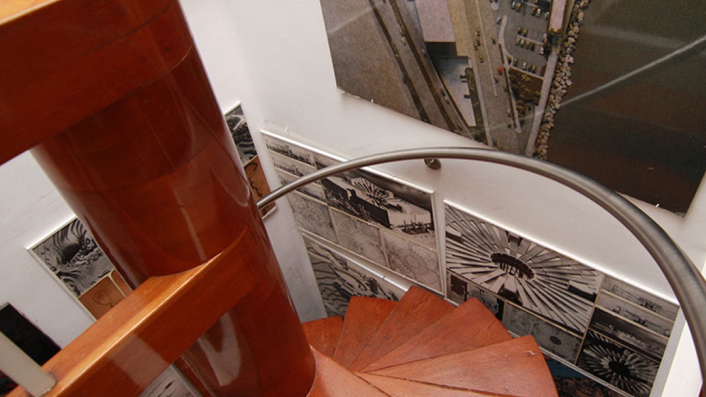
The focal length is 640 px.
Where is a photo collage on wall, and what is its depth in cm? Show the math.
Position in the image: (559, 303)
Edges: (445, 235), (658, 362)
Size in the image = √((658 − 445)² + (362 − 235)²) = 248 px
True size ≈ 70.9 cm
Distance from the camera = focal length × true size ÷ size in the image = 640 × 70.9 ÷ 248 = 183.0 cm
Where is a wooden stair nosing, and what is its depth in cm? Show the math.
Position in the image: (486, 371)
Edges: (369, 372), (551, 372)
Size in the image = 551 − 369 = 182 px
True size ≈ 53.6 cm
Distance from the camera = focal length × true size ÷ size in the image = 640 × 53.6 ÷ 182 = 188.5 cm
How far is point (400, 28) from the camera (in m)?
1.482
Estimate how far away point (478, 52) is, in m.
1.400
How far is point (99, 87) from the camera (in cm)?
74.4
